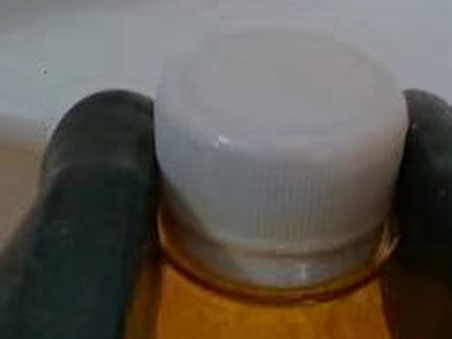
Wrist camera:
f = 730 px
How wide does the hand have to open to take the white cap? Give it in cm. Best guess: 2.5 centimetres.
How far into the scene is the white cap, counting from the camera? Give it in cm. 7.3 centimetres or so.
